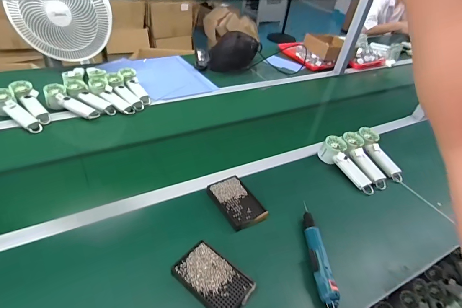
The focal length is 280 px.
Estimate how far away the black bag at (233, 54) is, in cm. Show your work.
Opposite edges: (208, 52), (257, 52)
True size: about 22.8 cm
Size in pixels = 257 - 208 = 49 px
Distance from the camera = focal length * true size / size in pixels = 280 * 22.8 / 49 = 130.3 cm
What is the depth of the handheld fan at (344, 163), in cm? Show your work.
Opposite edges: (319, 148), (373, 190)
True size: about 20.1 cm
Size in pixels = sqrt((373 - 319)^2 + (190 - 148)^2) = 68 px
Distance from the camera = focal length * true size / size in pixels = 280 * 20.1 / 68 = 82.8 cm
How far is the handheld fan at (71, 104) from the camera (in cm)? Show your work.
Opposite edges: (44, 94), (99, 112)
True size: about 19.3 cm
Size in pixels = sqrt((99 - 44)^2 + (112 - 94)^2) = 58 px
Distance from the camera = focal length * true size / size in pixels = 280 * 19.3 / 58 = 93.2 cm
